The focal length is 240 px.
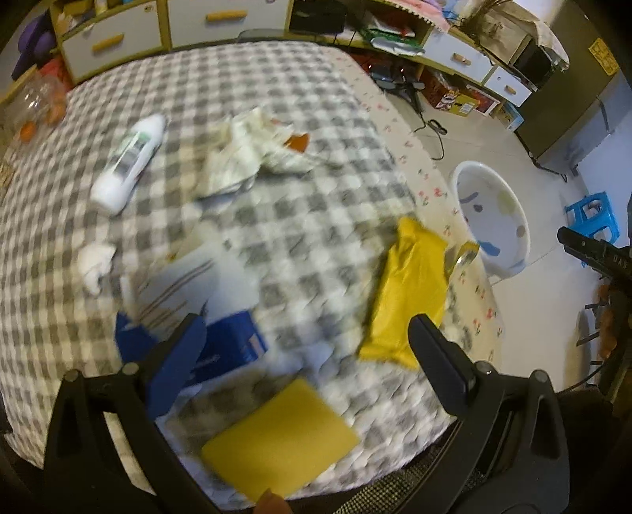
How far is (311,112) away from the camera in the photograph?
0.25 meters

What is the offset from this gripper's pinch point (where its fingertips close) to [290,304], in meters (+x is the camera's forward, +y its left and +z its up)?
(0.042, 0.011, -0.006)

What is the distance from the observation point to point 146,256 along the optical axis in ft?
0.54

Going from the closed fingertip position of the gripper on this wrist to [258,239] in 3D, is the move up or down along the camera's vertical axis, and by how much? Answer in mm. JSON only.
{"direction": "up", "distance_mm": 42}

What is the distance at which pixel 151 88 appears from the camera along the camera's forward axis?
23.2cm

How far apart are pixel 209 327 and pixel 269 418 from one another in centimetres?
6.5

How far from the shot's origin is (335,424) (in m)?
0.12

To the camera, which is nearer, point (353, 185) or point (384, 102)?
point (353, 185)

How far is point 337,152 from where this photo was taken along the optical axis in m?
0.23

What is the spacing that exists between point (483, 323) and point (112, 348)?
1.127 feet

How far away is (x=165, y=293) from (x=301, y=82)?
0.30 metres

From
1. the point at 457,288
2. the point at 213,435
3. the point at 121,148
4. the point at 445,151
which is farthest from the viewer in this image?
the point at 445,151

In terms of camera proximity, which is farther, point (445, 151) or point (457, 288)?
point (445, 151)

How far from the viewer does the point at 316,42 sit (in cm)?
64.2

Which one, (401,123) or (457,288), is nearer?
(457,288)

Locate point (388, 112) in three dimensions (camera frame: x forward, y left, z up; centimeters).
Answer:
(29.0, -11.6, 19.1)

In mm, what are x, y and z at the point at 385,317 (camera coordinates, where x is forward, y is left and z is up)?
(169, -59, -51)

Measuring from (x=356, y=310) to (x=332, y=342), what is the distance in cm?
3.1

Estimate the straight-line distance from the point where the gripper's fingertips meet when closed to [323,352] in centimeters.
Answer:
5.3

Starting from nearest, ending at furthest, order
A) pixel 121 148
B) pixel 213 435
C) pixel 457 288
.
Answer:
pixel 213 435, pixel 121 148, pixel 457 288

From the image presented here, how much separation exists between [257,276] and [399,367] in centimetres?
13.3

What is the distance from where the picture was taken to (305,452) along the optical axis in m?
0.11

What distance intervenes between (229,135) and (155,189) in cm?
8.9

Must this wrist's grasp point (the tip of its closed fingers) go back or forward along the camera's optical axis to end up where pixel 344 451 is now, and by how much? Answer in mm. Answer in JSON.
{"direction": "back", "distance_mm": 20}

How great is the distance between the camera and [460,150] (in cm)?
79.5

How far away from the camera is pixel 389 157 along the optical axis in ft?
0.80

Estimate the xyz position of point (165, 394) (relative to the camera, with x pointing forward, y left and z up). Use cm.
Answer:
(6.2, 4.8, -5.0)
